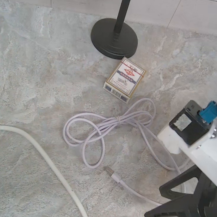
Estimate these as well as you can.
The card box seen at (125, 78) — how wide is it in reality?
The span of the card box seen at (125, 78) from edge to edge is 5.8cm.
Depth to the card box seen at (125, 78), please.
The distance from the camera to the card box seen at (125, 78) is 40.4cm.
